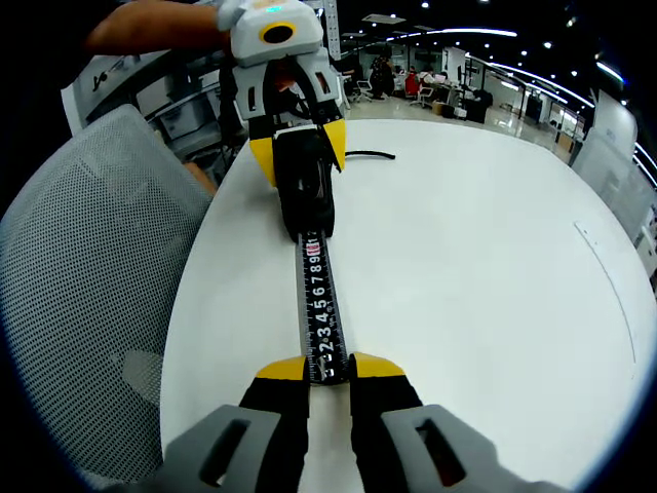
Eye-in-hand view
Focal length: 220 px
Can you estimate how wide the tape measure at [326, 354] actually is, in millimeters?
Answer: approximately 24 mm
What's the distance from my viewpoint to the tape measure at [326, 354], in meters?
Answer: approximately 0.117 m
